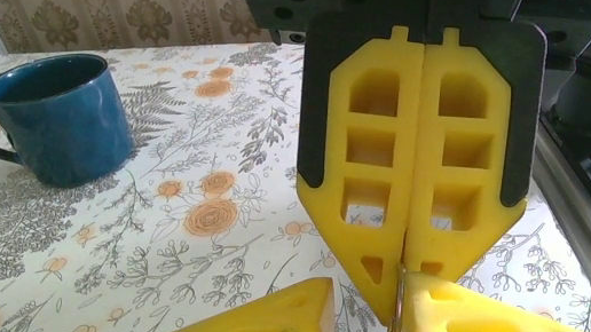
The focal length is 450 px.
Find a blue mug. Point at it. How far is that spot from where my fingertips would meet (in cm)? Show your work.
Where the fingertips would meet: at (367, 296), depth ~ 9.4 cm
Blue mug: at (61, 116), depth ~ 33.3 cm
Ahead = object depth - fingertip depth = 33.3 - 9.4 = 23.9 cm
Right of the fingertips ~ -22.6 cm
Down from the fingertips ~ -4.7 cm
Total distance = sqrt(ahead**2 + right**2 + down**2) = sqrt(23.9**2 + (-22.6)**2 + (-4.7)**2) = 33.2 cm
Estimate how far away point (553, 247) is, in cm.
30.0
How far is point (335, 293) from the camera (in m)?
0.277
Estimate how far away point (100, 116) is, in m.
0.359
